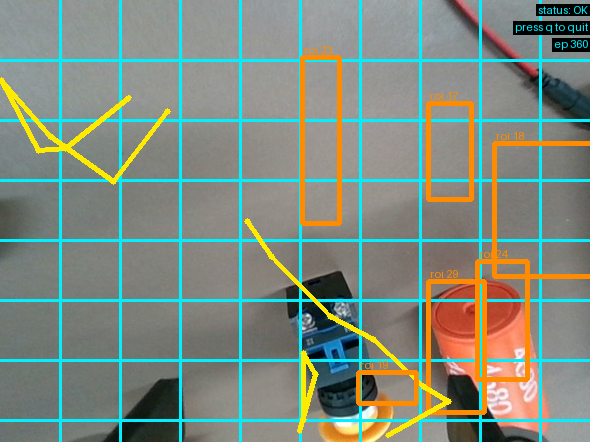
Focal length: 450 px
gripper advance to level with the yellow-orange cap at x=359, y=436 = 4.9cm
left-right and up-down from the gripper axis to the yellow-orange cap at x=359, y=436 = 1.7cm to the right and 4.9cm down
